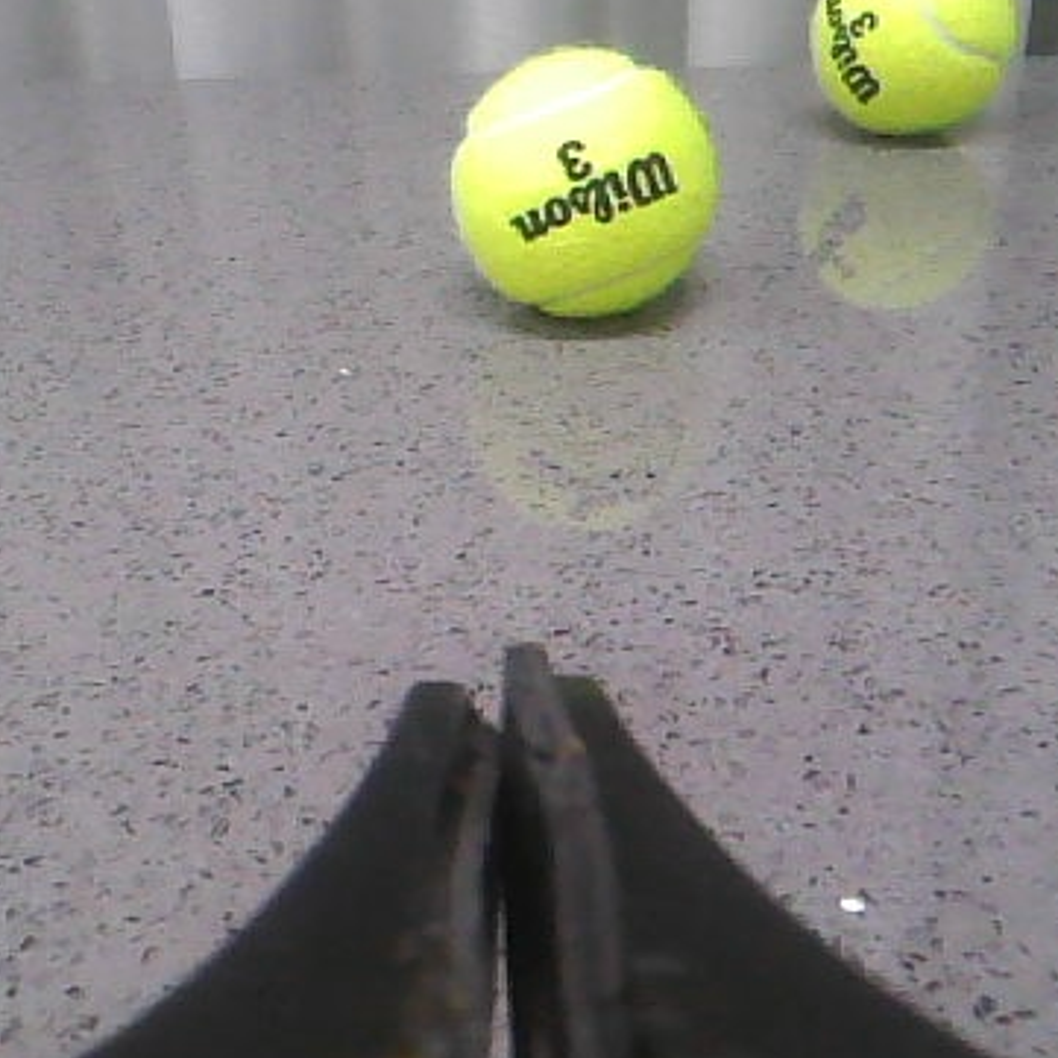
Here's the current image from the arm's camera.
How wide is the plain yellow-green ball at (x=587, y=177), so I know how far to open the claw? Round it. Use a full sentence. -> Width-wise, the plain yellow-green ball at (x=587, y=177) comes in at 0.07 metres.
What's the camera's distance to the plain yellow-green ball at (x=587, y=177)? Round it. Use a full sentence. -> The estimated depth of the plain yellow-green ball at (x=587, y=177) from the camera is 0.34 metres.
